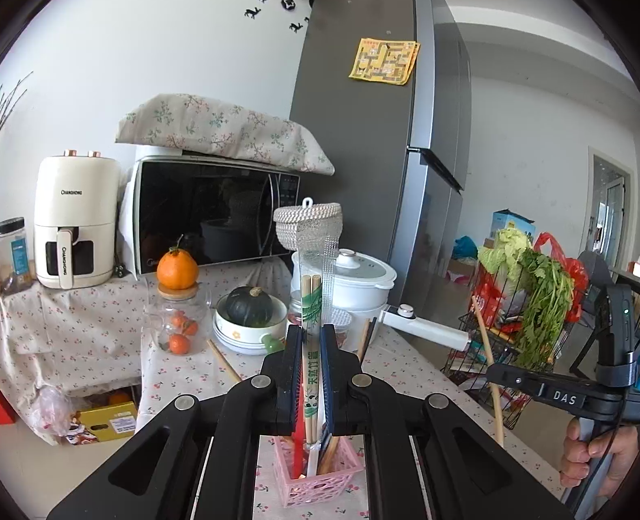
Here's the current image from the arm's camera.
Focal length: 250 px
Question: Now determine: the pink utensil basket at column 315, row 480 or the orange at column 177, row 271, which is farther from the camera? Reply in plain English.
Answer: Of the pink utensil basket at column 315, row 480 and the orange at column 177, row 271, the one sitting further away is the orange.

Question: Now determine: the point at column 437, row 210 or the microwave at column 214, row 214, which is farther from the camera? Reply in plain English.
Answer: Of the point at column 437, row 210 and the microwave at column 214, row 214, the one sitting further away is the point at column 437, row 210.

Question: Now determine: the point at column 152, row 401 or the green squash at column 250, row 307, which is farther from the camera? Reply in plain English.
Answer: Of the point at column 152, row 401 and the green squash at column 250, row 307, the one sitting further away is the green squash at column 250, row 307.

Question: Now determine: the point at column 483, row 308 or the point at column 303, row 162, which is farther from the camera? Reply in plain English.
Answer: Of the point at column 483, row 308 and the point at column 303, row 162, the one sitting further away is the point at column 303, row 162.

Question: Now determine: the point at column 357, row 164 or the point at column 447, row 303, which is farther from the camera? Reply in plain English.
Answer: Of the point at column 357, row 164 and the point at column 447, row 303, the one sitting further away is the point at column 447, row 303.

Question: Quick one: depth of the point at column 218, row 155? Reply in plain English.
Answer: The point at column 218, row 155 sits 507 mm from the camera.

